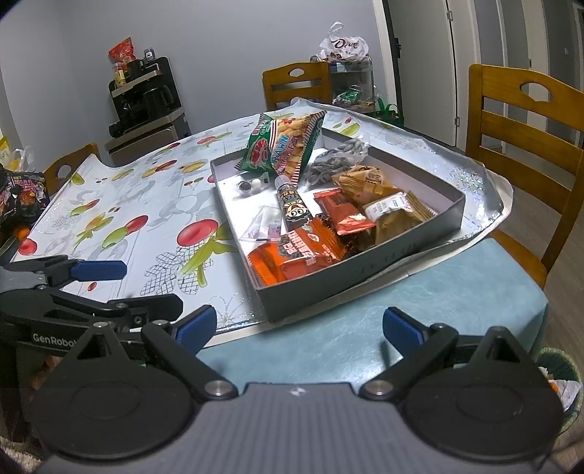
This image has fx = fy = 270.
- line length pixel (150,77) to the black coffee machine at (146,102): 15.2 cm
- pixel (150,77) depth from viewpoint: 114.3 cm
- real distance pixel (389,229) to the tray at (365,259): 4.2 cm
